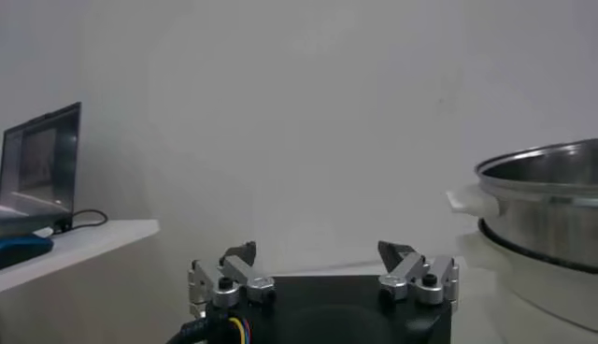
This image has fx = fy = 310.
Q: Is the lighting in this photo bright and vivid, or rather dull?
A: The lighting is rather dull, with muted grey tones.
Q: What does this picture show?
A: A black gripper with metal jaws faces a plain pale wall, with a laptop on a white shelf to the left and a round metal pot-like container to the right.
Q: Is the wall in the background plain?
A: Yes, the wall is plain.
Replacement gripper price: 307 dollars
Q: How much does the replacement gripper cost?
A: 307 dollars
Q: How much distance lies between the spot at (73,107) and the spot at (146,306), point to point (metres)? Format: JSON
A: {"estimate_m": 0.543}
